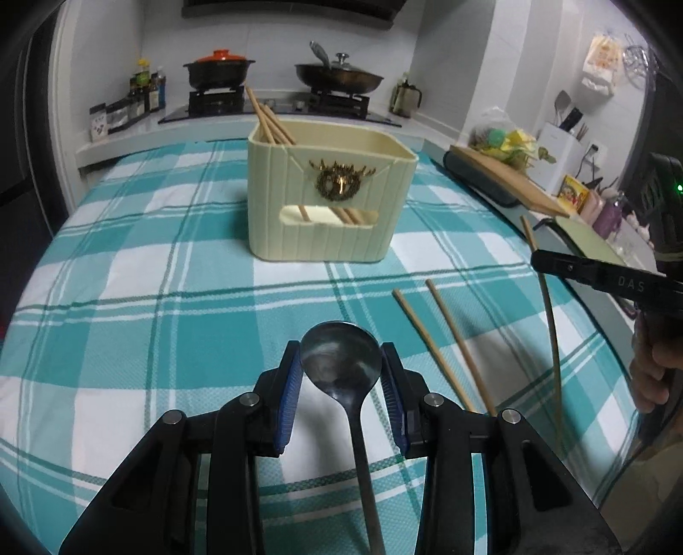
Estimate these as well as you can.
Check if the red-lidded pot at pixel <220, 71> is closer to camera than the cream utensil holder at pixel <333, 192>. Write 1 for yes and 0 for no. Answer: 0
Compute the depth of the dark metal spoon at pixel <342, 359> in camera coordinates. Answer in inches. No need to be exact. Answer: Its depth is about 5 inches.
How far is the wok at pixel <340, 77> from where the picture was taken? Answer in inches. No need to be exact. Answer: Roughly 25 inches.
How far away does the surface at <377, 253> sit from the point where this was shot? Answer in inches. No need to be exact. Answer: 11 inches, roughly.
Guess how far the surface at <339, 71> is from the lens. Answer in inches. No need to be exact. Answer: The depth is 24 inches.
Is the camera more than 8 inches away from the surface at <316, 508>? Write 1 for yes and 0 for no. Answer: 0
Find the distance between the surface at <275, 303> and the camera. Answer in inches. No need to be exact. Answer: It's 9 inches away.
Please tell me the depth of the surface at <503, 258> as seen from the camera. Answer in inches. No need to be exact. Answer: The surface at <503, 258> sits about 14 inches away.
